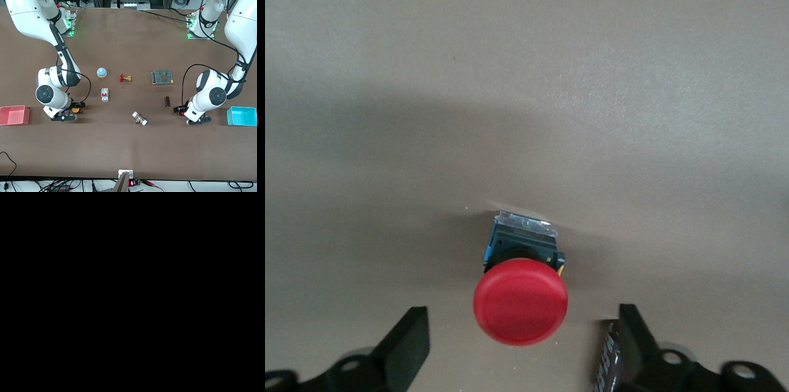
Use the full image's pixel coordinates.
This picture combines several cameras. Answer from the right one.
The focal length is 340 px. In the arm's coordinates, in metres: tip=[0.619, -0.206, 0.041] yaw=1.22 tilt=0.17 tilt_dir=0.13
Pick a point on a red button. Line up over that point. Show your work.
Red button: at (520, 298)
Where the gripper would land: (525, 314)
Offset right in the picture ≈ -0.001 m
Offset up in the picture ≈ 0.025 m
Picture right, in the arm's axes = (cos(yaw), sin(yaw)) = (cos(1.22), sin(1.22)) = (0.344, 0.939)
Picture up, in the arm's axes = (-sin(yaw), cos(yaw)) = (-0.939, 0.344)
Move = offset right × picture right + offset up × picture up = -0.001 × (0.344, 0.939) + 0.025 × (-0.939, 0.344) = (-0.024, 0.008) m
Target = tip + move = (0.619, -0.206) + (-0.024, 0.008) = (0.595, -0.198) m
Length of the move = √((-0.024)² + 0.008²) = 0.025 m
Lined up already (within 0.02 m)? 0.025 ≥ 0.02, so no
